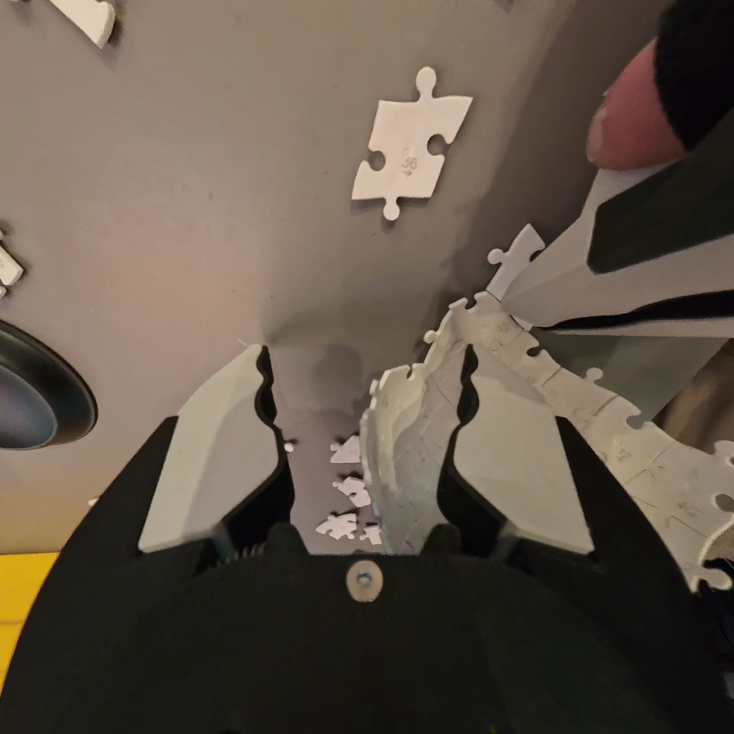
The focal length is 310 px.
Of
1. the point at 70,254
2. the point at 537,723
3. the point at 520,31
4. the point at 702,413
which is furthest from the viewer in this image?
the point at 702,413

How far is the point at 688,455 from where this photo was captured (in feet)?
0.353

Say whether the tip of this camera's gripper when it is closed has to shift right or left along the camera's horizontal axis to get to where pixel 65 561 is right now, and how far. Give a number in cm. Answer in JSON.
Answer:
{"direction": "left", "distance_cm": 5.4}

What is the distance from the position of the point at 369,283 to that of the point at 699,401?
0.273m

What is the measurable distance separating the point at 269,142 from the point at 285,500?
0.108 metres

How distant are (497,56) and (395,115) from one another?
1.23 inches

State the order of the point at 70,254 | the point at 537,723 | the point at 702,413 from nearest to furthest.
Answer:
the point at 537,723
the point at 70,254
the point at 702,413

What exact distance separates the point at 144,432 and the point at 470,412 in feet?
0.599

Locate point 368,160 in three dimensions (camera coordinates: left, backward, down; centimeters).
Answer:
(-0.1, -10.2, -6.8)

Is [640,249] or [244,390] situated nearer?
[640,249]

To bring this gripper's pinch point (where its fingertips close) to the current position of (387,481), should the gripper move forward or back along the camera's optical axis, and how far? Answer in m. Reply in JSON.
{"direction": "back", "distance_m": 0.021}

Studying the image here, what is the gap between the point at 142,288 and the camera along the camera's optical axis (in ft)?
0.417

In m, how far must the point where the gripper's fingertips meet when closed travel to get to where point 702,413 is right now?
0.267

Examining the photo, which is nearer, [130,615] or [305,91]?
[130,615]

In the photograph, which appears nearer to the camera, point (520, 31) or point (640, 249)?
point (640, 249)

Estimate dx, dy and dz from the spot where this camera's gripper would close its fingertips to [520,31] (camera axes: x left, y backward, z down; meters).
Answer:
(-0.042, 0.059, -0.082)

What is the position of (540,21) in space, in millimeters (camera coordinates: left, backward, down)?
(-47, -83, -93)

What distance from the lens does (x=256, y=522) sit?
0.067 meters

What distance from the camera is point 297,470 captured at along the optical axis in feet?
0.661

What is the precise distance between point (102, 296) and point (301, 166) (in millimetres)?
100

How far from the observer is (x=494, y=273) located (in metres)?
0.125

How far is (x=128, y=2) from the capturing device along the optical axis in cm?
8.0

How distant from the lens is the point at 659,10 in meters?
0.082

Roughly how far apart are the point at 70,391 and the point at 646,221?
22.0 centimetres

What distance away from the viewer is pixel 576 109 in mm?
94

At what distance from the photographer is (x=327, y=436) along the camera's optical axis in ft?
0.598

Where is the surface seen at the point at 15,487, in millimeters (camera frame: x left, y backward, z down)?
(239, -209, 82)
